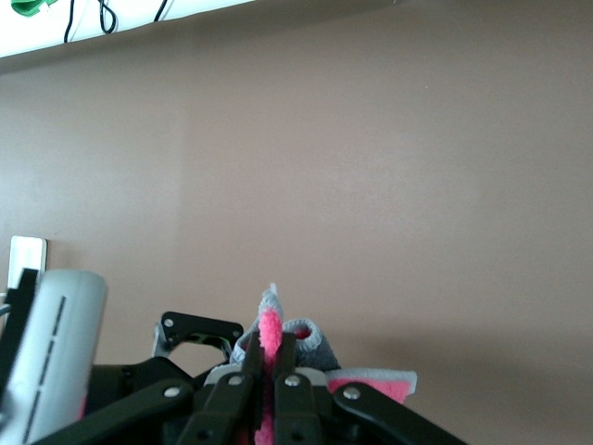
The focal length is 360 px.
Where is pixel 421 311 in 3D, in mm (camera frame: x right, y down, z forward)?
(150, 107, 440)

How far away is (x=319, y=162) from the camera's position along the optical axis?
506mm

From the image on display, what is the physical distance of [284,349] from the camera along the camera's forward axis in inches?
5.58

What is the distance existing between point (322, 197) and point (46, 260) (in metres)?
0.620

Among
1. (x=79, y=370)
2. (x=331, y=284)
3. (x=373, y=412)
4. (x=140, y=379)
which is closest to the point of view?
(x=373, y=412)

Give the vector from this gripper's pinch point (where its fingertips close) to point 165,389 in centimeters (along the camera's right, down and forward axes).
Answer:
(-3.0, -0.9, -5.4)

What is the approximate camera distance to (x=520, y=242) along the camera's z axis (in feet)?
1.315

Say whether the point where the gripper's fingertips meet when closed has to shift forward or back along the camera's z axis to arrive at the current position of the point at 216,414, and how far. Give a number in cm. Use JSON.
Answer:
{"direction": "back", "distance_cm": 6.9}

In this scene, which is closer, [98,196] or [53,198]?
[98,196]

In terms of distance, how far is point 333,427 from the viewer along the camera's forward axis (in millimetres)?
108

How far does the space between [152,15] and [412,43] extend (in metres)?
0.483

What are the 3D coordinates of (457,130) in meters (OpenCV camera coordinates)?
(0.193, -0.114, 0.435)

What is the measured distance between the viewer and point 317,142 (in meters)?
0.508

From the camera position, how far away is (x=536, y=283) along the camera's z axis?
1.288 ft

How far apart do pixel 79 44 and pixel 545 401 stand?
3.223ft

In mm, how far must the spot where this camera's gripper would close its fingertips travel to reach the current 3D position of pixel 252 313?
383

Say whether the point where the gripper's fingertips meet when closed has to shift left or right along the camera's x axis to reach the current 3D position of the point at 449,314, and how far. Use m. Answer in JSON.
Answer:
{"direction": "right", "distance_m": 0.191}

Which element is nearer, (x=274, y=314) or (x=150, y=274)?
(x=274, y=314)

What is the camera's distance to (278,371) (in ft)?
0.417

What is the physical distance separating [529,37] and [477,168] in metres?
0.158

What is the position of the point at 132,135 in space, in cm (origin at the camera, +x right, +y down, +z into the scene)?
(-30.8, -16.3, 65.9)

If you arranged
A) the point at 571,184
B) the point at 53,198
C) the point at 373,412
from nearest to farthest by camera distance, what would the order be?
the point at 373,412, the point at 571,184, the point at 53,198

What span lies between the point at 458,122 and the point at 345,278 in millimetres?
241

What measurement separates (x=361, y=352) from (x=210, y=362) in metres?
0.244

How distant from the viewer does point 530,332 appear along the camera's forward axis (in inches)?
15.43

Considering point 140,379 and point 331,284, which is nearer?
point 140,379

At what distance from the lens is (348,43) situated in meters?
0.498
